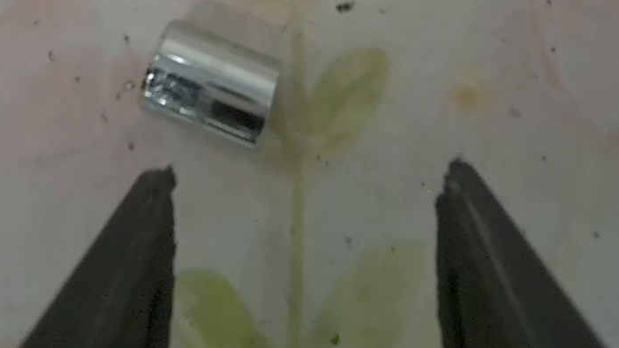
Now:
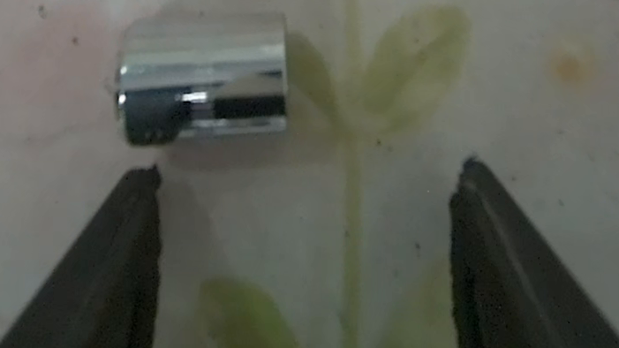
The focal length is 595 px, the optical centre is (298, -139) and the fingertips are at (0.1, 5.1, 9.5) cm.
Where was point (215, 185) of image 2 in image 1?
[190, 193]
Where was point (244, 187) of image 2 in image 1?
[212, 194]
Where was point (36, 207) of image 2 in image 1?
[45, 214]
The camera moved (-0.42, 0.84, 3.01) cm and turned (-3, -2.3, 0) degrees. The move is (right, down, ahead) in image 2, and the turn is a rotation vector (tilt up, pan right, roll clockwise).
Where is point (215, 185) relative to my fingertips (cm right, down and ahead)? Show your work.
In image 1: (190, 193)
Lens distortion: small, but non-square pixels can throw off triangulation
Depth ≈ 10.0 cm
Right of the camera ≈ -1.4 cm
Down from the camera ≈ 5.1 cm
Offset = (right, down, depth) - fingertips = (-1.4, 5.1, 10.0) - (0.1, 5.1, 9.5) = (-1.5, 0.0, 0.5) cm
If I closed now, would that point be between the fingertips? yes
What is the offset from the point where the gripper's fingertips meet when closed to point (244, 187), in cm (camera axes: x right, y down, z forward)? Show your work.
In image 1: (212, 194)
Lens distortion: small, but non-square pixels can throw off triangulation
Depth ≈ 10.0 cm
Right of the camera ≈ -0.9 cm
Down from the camera ≈ 5.1 cm
Offset = (right, down, depth) - fingertips = (-0.9, 5.1, 10.0) - (0.1, 5.1, 9.5) = (-1.0, 0.0, 0.5) cm
If I closed now, would that point be between the fingertips? yes
